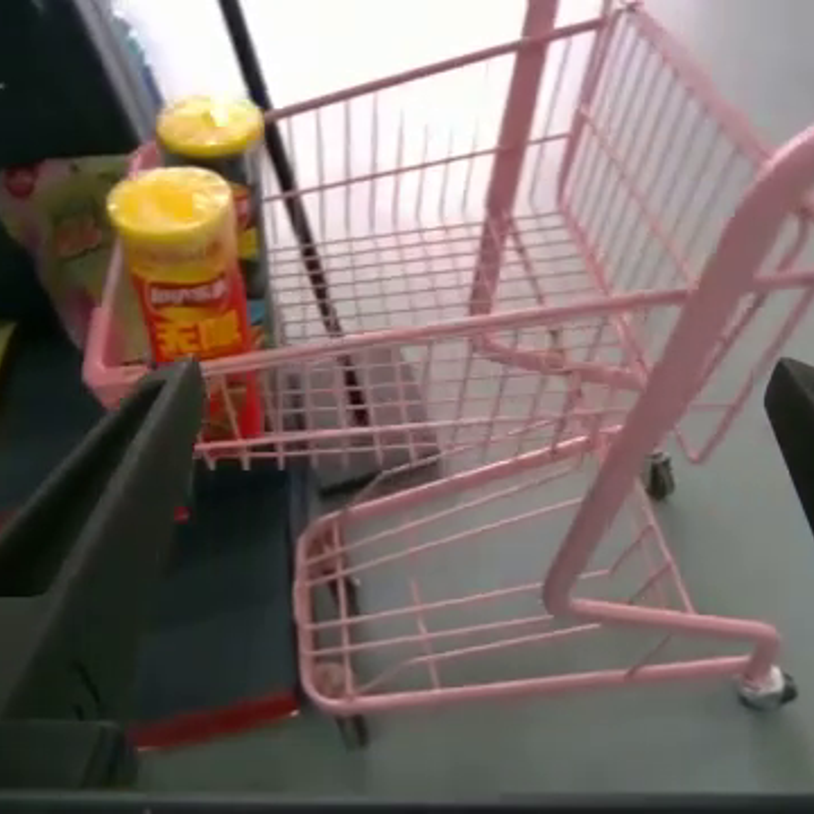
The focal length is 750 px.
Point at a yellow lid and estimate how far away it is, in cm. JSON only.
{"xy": [209, 127], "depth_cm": 48.5}
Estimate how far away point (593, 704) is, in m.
1.023
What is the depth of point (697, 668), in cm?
88.6
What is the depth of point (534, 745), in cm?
99.7
